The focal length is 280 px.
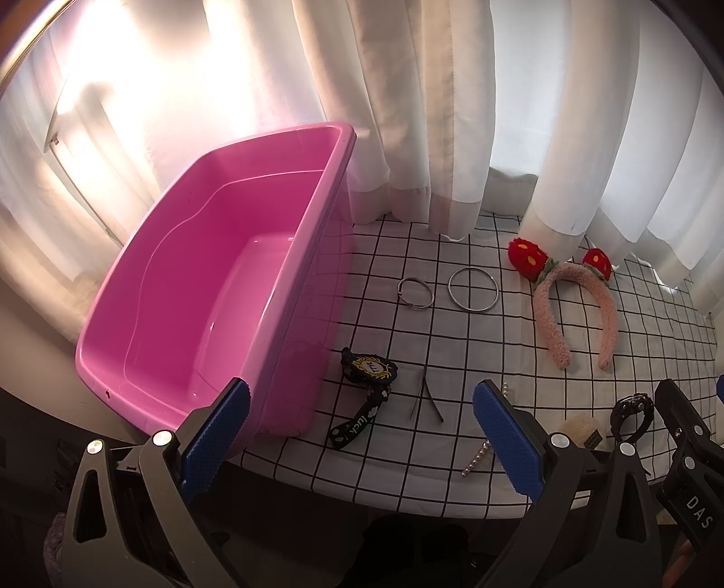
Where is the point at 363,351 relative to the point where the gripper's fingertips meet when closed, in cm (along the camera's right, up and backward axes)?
(0.3, -2.4, -20.4)

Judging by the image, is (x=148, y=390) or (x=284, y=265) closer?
(x=284, y=265)

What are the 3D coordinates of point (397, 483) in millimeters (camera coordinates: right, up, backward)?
(37, -189, -244)

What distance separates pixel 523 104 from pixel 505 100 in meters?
0.026

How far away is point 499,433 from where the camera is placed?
83 millimetres

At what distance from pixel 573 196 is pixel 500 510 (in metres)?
0.371

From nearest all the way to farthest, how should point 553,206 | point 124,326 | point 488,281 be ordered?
point 124,326
point 553,206
point 488,281

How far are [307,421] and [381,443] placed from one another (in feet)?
0.276

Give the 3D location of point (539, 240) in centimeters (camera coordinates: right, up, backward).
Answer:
(25.9, 9.0, -33.7)

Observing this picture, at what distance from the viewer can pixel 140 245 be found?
0.830 feet

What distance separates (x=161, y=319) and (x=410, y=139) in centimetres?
39.5

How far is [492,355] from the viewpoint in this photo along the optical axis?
0.305 meters

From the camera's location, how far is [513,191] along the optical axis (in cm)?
37.8

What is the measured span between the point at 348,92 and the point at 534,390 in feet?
1.369

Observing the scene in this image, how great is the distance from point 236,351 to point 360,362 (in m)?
0.181

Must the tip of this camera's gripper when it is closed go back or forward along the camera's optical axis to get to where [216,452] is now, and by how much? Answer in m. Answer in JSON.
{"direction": "back", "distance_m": 0.057}

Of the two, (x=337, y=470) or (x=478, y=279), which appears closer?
(x=337, y=470)

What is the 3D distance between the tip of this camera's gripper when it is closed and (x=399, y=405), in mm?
188

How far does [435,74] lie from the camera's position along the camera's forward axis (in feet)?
0.713

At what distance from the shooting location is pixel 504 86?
23.5 cm

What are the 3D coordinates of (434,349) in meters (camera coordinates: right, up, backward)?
(0.087, -0.057, -0.322)

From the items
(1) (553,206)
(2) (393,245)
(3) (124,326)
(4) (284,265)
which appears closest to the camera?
(4) (284,265)

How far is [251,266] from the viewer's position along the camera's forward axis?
1.414ft

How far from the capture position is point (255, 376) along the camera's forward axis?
0.135 meters

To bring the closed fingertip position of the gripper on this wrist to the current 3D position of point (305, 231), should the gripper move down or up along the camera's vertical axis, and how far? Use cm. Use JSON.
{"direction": "up", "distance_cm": 8.4}

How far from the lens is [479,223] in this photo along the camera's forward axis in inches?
16.38

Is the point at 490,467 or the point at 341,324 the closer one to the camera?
the point at 490,467
